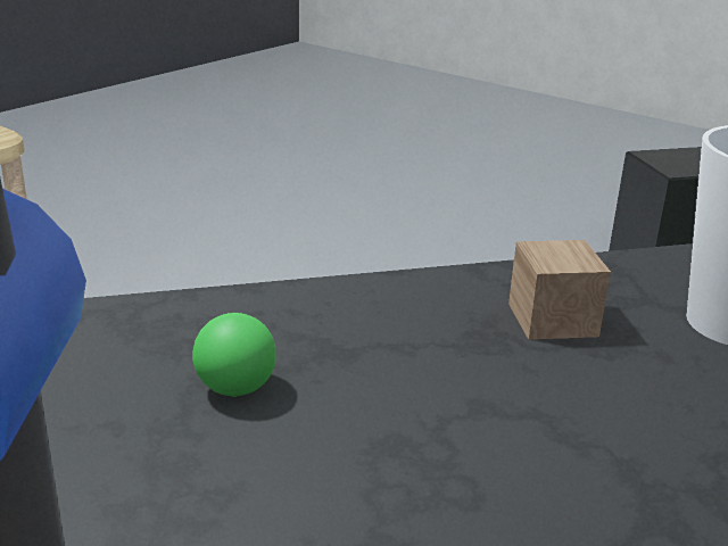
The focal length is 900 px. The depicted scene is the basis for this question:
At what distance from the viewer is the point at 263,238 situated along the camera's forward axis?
208.5cm

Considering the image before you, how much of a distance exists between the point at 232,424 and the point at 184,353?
0.074 metres

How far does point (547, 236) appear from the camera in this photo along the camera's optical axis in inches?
84.57

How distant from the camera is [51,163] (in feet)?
8.129

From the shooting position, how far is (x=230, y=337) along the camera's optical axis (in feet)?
1.464

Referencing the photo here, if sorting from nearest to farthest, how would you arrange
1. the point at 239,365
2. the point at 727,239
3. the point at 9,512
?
the point at 9,512 → the point at 239,365 → the point at 727,239

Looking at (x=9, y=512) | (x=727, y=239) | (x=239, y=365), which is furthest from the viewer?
(x=727, y=239)

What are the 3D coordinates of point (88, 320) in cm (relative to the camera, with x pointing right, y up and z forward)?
(-16.4, -2.8, 53.3)

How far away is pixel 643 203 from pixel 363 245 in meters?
0.621

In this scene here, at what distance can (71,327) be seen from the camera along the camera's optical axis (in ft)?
0.863

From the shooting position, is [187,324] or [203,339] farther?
[187,324]

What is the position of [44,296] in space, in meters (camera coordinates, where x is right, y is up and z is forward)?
(-0.085, -0.006, 0.239)

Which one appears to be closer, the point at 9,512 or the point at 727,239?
the point at 9,512

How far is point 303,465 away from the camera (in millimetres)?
421

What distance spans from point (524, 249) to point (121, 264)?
1535mm

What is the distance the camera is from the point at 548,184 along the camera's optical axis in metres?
2.452

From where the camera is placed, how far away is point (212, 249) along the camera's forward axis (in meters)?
2.022

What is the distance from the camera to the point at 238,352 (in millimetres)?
444

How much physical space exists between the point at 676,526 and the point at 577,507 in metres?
0.042

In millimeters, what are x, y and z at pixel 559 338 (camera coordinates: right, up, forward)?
(116, -39, 532)

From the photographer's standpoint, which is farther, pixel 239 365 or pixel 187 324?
pixel 187 324

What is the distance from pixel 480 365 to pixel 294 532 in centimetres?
16.5

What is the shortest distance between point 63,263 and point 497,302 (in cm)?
35.9
